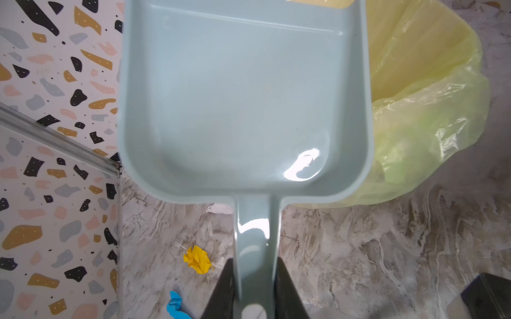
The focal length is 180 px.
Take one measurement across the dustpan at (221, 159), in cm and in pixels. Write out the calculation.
True span ≈ 11.3 cm
Edges: (121, 159), (371, 159)
Span in pixels = 371 − 121 = 250 px
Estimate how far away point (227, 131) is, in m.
0.101
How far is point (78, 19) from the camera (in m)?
0.362
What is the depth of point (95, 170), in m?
0.588
